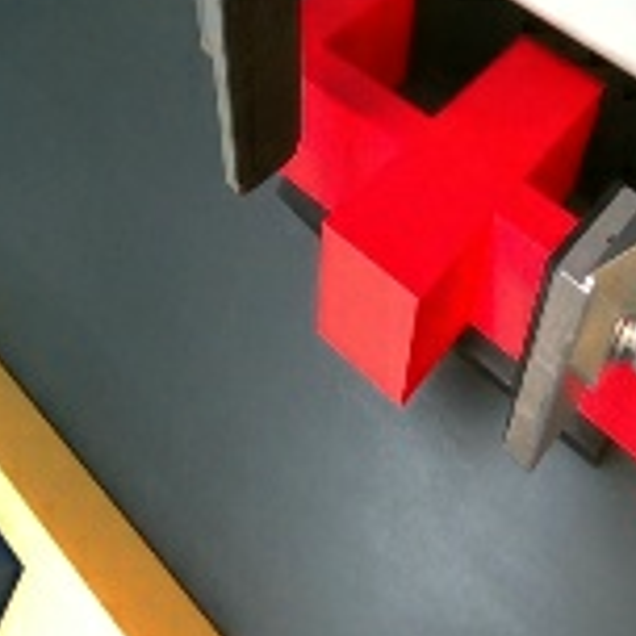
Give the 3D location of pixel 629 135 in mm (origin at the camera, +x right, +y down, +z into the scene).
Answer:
(99, -43, 209)

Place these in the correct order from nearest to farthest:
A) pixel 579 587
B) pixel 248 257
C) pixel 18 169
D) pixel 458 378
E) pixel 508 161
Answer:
pixel 508 161, pixel 579 587, pixel 458 378, pixel 248 257, pixel 18 169

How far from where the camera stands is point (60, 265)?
1.072 feet

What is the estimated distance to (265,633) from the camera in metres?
0.255

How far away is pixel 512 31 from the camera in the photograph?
22.4cm

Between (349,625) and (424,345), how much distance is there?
111 mm

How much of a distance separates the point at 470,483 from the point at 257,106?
127 millimetres

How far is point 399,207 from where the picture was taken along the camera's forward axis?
171 mm

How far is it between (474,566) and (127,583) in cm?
13.0

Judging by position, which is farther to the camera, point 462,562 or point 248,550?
point 248,550

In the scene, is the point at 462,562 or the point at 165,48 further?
the point at 165,48

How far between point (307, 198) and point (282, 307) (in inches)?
2.30

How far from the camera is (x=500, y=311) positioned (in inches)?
7.20

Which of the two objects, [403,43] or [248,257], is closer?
[403,43]

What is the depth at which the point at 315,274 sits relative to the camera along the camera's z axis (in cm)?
27.2

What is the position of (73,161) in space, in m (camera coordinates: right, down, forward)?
(-0.120, -0.057, 0.334)

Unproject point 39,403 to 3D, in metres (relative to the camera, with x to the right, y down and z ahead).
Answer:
(-0.134, 0.031, 0.318)

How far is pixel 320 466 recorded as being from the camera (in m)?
0.258

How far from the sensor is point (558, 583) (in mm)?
217

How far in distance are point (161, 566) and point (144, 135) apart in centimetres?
15.1

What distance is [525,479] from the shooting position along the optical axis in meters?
0.227

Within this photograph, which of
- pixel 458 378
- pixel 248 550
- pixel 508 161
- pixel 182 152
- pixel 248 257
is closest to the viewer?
pixel 508 161

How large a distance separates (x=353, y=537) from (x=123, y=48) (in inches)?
8.34
